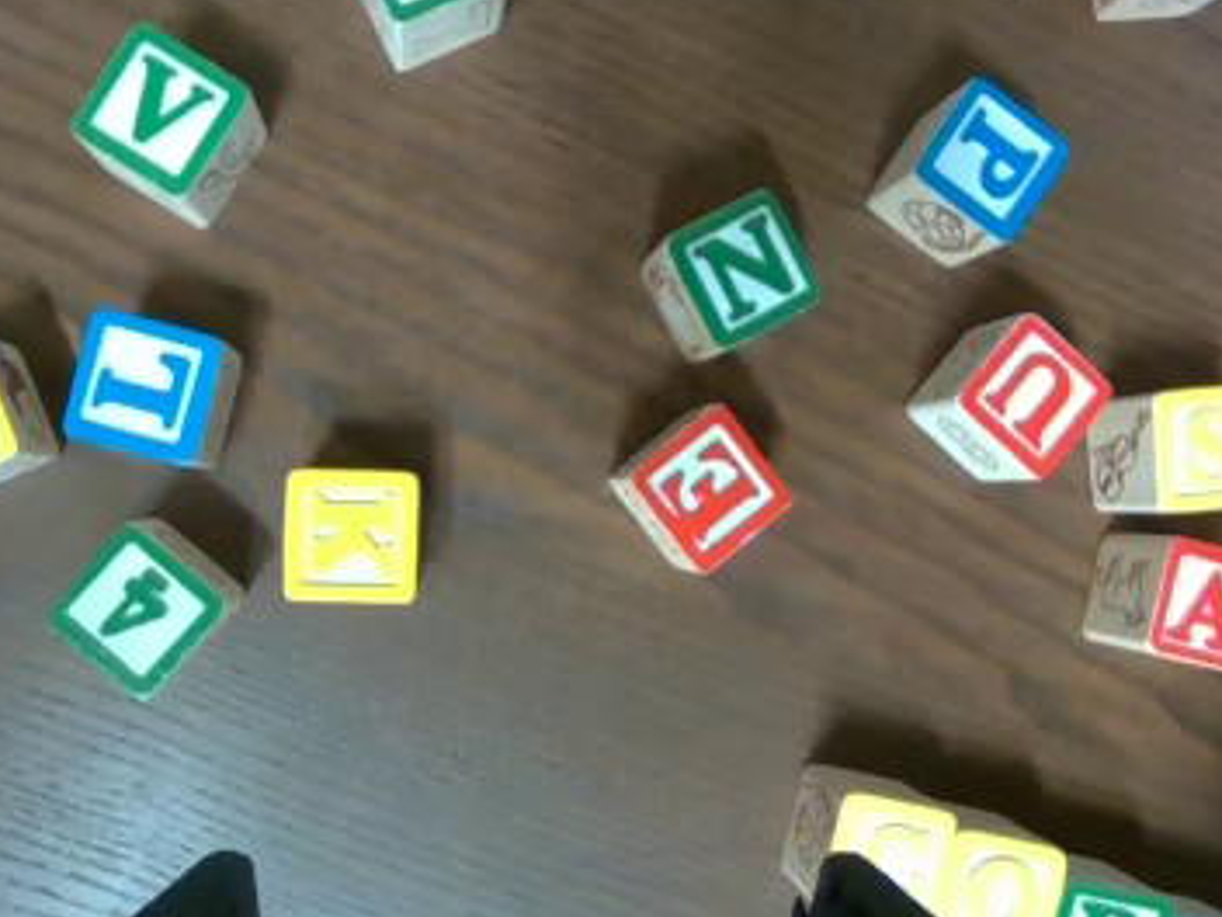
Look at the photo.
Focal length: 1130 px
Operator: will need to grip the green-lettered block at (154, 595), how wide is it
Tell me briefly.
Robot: To grasp the green-lettered block at (154, 595), the gripper must open about 0.030 metres.
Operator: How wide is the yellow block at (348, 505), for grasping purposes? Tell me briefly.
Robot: Edge to edge, the yellow block at (348, 505) spans 0.030 metres.
